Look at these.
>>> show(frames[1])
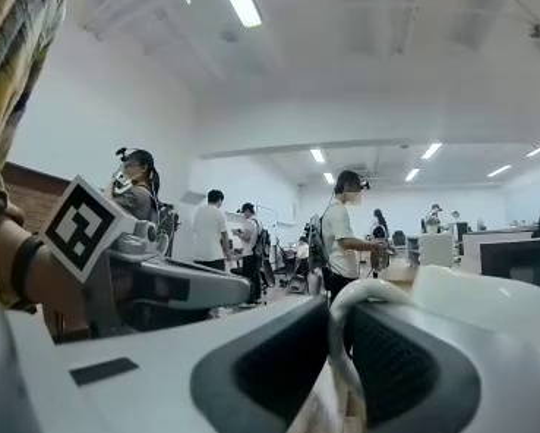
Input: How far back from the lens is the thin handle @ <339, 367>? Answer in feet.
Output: 0.3
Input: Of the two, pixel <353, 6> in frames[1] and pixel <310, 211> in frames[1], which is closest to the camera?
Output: pixel <353, 6> in frames[1]
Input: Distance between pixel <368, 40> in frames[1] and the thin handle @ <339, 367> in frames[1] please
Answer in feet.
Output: 10.6
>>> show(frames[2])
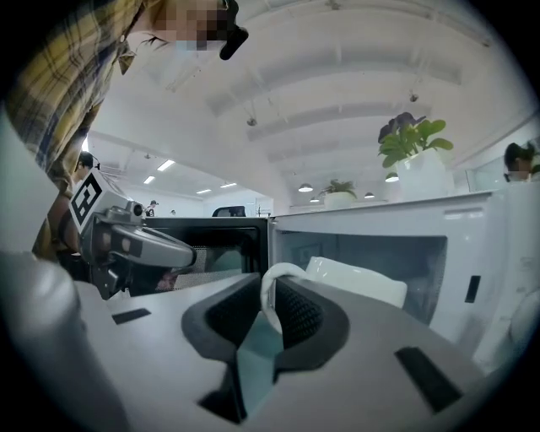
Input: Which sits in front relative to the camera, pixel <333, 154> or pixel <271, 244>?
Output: pixel <271, 244>
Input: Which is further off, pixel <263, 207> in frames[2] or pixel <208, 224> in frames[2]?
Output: pixel <263, 207> in frames[2]
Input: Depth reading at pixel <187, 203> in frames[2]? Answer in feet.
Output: 16.9
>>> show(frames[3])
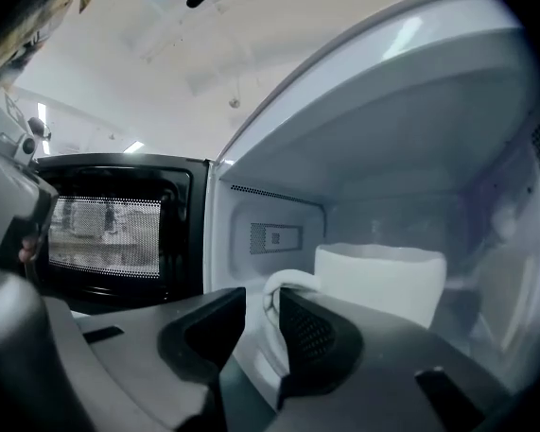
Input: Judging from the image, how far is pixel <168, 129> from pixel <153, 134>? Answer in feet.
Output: 1.0
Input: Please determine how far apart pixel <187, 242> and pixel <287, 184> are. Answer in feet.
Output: 0.5
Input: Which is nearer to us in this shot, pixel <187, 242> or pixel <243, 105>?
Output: pixel <187, 242>
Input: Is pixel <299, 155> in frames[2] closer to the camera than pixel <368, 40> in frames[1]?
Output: No
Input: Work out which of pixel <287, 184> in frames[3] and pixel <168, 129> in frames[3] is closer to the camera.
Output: pixel <287, 184> in frames[3]
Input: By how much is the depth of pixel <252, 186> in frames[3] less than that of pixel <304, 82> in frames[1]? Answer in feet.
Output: 8.2
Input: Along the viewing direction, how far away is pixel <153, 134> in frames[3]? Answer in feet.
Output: 6.2
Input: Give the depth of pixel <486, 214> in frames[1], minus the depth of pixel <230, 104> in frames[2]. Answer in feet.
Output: 3.8
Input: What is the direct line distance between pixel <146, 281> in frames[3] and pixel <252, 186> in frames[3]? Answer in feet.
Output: 0.7
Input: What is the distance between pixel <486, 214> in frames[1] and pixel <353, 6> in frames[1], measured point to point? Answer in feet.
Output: 16.7
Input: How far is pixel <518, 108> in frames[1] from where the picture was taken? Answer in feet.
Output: 5.1
